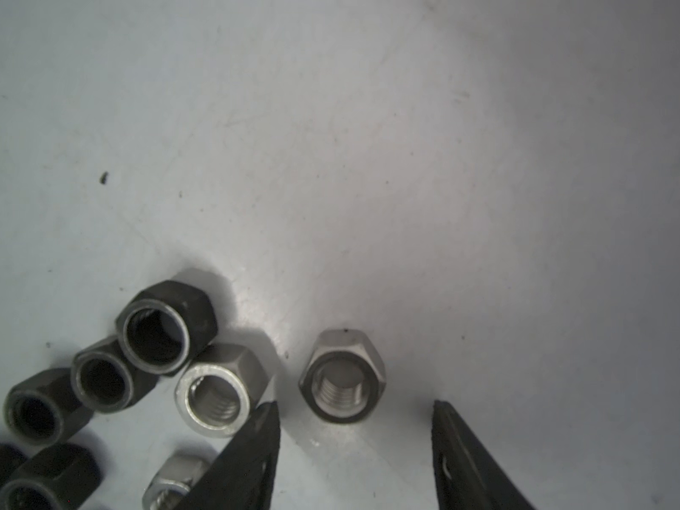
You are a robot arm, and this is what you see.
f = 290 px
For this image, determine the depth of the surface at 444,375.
Somewhere near 92 mm.
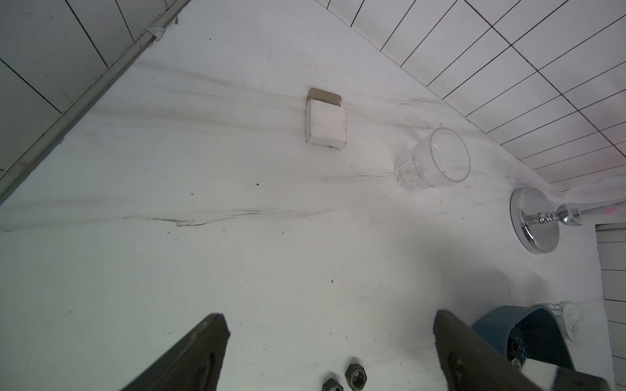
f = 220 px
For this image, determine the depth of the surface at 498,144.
Somewhere near 552 mm.
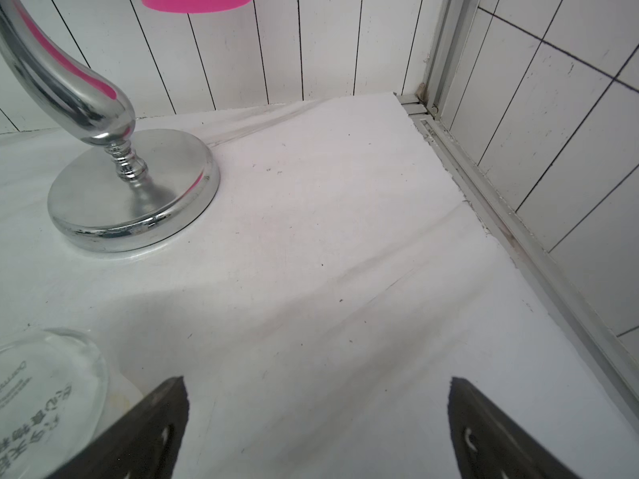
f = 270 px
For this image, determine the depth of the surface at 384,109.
Somewhere near 368 mm.
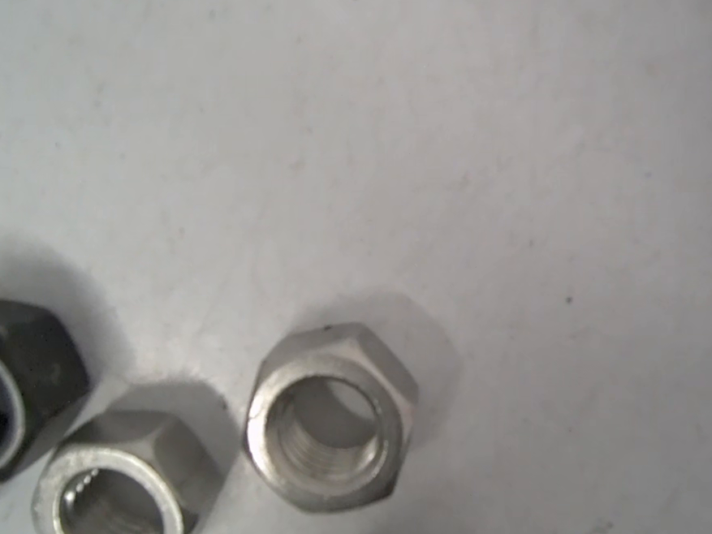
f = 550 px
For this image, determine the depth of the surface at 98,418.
Somewhere near 91 mm.
